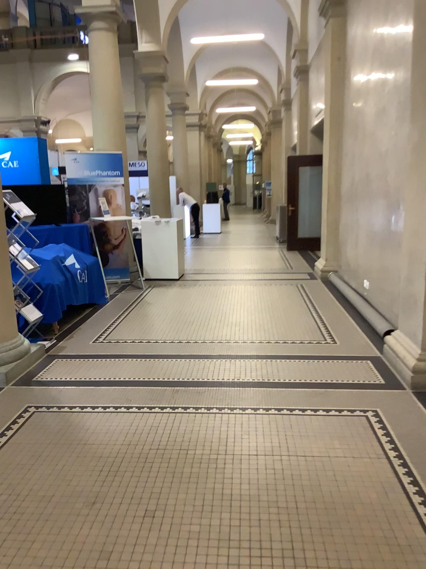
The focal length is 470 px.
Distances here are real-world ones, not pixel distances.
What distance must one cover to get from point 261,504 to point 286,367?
5.68 ft

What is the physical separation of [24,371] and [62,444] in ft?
4.22

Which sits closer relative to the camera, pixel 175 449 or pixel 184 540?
pixel 184 540

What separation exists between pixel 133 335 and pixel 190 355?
80 centimetres

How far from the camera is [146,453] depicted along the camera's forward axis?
2633 mm

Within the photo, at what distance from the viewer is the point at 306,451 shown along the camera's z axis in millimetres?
2623

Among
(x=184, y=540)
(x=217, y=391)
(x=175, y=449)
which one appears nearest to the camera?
(x=184, y=540)

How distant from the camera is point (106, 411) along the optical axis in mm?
3154

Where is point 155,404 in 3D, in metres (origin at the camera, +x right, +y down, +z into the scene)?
(-0.39, 0.87, 3.25)

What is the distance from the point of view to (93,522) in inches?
83.0

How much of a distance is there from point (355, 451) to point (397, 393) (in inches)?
35.0

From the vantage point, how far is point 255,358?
4.07 meters

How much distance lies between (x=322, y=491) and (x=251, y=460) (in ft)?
1.39

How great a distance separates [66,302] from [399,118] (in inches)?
149

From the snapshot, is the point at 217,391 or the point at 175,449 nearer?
the point at 175,449

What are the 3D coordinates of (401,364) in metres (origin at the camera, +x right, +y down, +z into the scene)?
(1.52, 0.69, 3.76)

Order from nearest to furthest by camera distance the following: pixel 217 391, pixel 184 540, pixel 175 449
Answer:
pixel 184 540 → pixel 175 449 → pixel 217 391

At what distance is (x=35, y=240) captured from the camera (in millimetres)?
4684

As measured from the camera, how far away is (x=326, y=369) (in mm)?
3768

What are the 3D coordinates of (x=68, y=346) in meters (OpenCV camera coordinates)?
(-1.34, 0.64, 4.39)

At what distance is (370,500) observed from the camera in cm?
221

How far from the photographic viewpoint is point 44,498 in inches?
89.9
